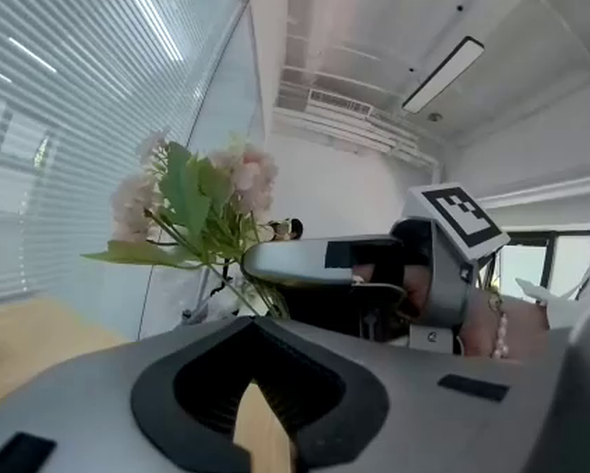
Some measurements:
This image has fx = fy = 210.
1. Checking: how far is point x=211, y=53 from my camera right now in cm?
76.2 cm
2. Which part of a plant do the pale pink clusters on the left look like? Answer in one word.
Flowers
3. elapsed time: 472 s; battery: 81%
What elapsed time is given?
472 s
4. I need to know which of point x=103, y=269 and point x=384, y=205 is farther from the camera.
point x=384, y=205
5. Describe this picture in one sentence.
A wide-angle view from a gripper shows pale pink flowers with green leaves, a hand in a grey device with a black-and-white marker, and a white room with a ceiling light.
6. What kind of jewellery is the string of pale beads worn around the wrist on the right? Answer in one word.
Bracelet
7. distance from camera to point x=202, y=42 in cm?
65.9 cm
8. Work out how far the flowers at x=198, y=204 is from the camera's viewpoint. Give it in cm.
12.3 cm
